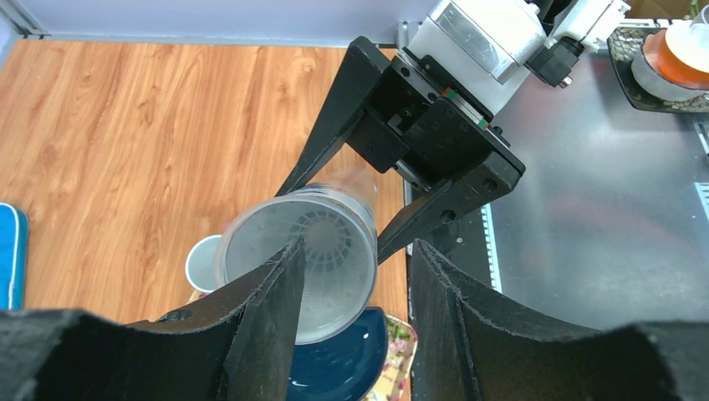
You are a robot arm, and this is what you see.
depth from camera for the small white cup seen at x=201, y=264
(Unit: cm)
approximately 43.3 cm
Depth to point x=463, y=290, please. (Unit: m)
approximately 0.092 m
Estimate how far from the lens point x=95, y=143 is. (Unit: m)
approximately 0.580 m
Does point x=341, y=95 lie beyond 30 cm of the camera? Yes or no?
no
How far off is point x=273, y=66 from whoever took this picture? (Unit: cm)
approximately 65.2 cm
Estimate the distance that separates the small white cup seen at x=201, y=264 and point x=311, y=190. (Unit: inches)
approximately 12.6 in
